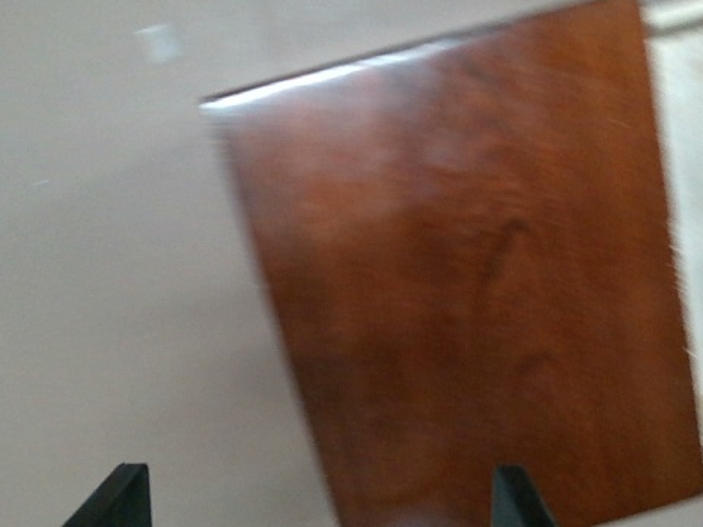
Operator: Need depth of the spot at (241,244) from the camera. Use centimeters.
Robot: I'd say 54.8 centimeters.
Operator: How far from the camera would you say the spot at (387,167) is? Use centimeters.
Robot: Close to 33.5 centimeters.
Operator: Tell me if the spot at (283,11) is farther away than the spot at (354,97).
Robot: yes
Operator: Please compute the straight-line distance between the spot at (354,97) and the spot at (283,11). Use centimeters.
Robot: It comes to 22.8 centimeters.
Operator: Tell me the distance from the viewpoint to the spot at (658,348). Use centimeters.
Robot: The depth is 36.9 centimeters.
Operator: What's the range from the camera to the spot at (324,83)? Use centimeters.
Robot: Looks like 32.4 centimeters.
